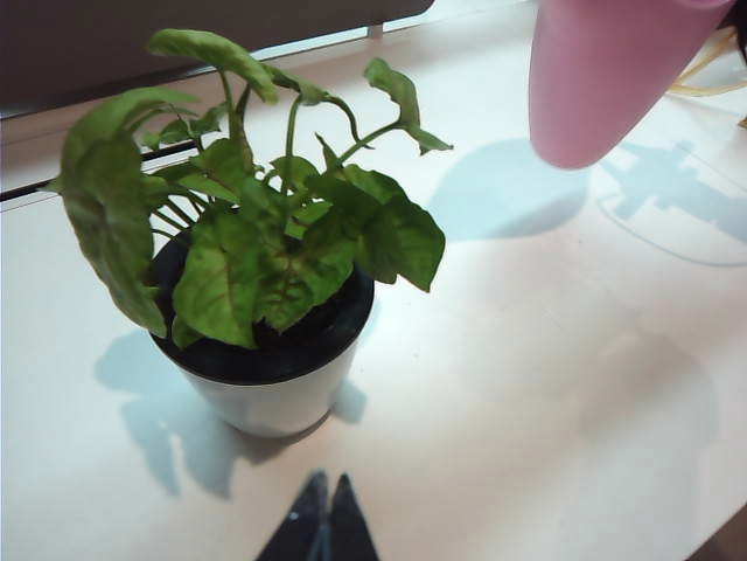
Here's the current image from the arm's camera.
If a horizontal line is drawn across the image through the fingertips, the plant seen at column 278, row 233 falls above it.
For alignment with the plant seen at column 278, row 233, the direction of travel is left.
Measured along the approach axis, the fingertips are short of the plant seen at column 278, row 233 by 15cm.
